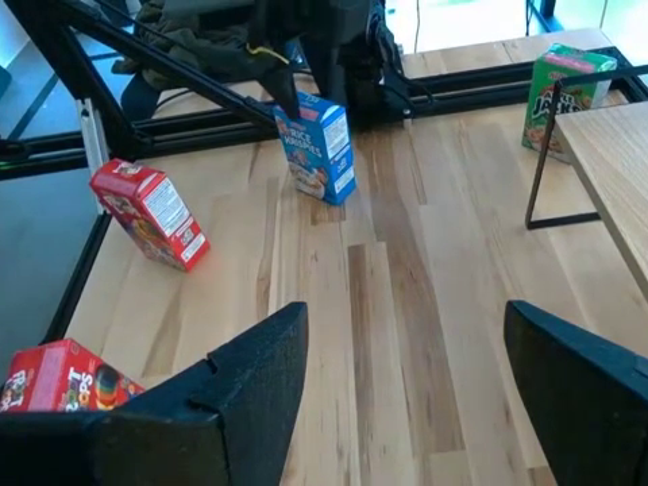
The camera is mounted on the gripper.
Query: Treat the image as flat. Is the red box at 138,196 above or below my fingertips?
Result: Above
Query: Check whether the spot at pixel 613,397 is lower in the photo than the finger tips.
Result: Yes
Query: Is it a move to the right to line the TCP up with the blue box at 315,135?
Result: No
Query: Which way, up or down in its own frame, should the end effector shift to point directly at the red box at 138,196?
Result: Down
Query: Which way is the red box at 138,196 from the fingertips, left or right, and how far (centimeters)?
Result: Left by 23.5 cm
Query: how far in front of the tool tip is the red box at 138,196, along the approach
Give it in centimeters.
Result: 31.4 cm
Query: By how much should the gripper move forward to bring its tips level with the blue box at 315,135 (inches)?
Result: 15.2 in
